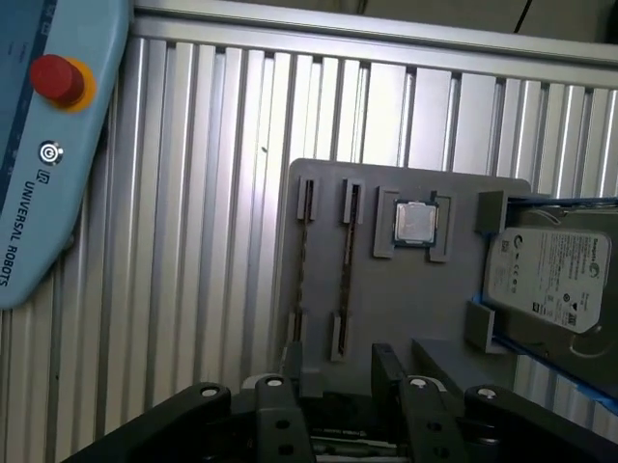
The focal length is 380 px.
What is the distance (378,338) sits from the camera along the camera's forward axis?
1.060 feet

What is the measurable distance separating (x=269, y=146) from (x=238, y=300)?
13.2cm

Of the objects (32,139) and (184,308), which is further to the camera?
(184,308)

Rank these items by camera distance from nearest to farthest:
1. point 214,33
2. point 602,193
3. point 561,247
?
1. point 561,247
2. point 214,33
3. point 602,193

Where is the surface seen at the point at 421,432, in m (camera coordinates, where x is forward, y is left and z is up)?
(0.086, -0.025, -0.045)

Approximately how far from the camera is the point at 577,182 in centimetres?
33.4

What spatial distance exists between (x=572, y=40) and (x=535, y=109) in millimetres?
74

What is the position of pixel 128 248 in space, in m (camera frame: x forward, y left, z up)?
(0.313, 0.149, -0.010)

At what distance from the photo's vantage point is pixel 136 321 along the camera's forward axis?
0.317 meters

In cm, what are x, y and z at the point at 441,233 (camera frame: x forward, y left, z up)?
(31.3, -10.9, 0.1)

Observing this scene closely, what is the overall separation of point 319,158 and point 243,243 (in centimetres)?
9.5

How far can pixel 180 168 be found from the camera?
31.2 centimetres

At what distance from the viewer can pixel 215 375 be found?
32.3 cm

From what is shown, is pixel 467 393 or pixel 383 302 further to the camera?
pixel 383 302

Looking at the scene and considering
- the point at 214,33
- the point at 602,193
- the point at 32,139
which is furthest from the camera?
the point at 602,193

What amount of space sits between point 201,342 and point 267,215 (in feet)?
0.398

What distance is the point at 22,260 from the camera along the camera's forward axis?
274 mm

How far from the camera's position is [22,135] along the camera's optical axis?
0.267 meters

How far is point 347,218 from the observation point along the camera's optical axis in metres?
0.296

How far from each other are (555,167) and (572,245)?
0.136m

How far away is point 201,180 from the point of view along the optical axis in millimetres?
314

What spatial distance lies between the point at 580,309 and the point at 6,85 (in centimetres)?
40.3

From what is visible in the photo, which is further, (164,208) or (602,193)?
(602,193)
